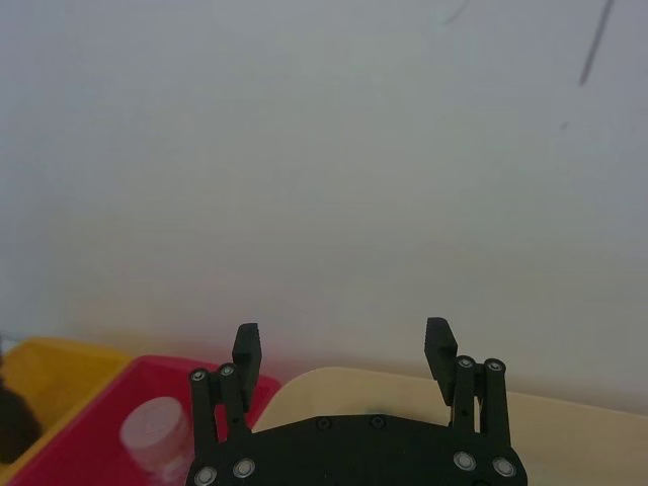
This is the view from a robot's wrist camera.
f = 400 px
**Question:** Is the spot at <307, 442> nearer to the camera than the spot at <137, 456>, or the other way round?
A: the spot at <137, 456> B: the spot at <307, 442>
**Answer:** B

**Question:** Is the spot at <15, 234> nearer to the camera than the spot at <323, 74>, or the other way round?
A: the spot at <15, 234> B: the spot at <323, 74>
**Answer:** B

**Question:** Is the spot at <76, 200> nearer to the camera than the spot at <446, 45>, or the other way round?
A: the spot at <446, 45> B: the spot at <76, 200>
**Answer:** A

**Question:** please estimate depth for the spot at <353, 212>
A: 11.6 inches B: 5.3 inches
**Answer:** A

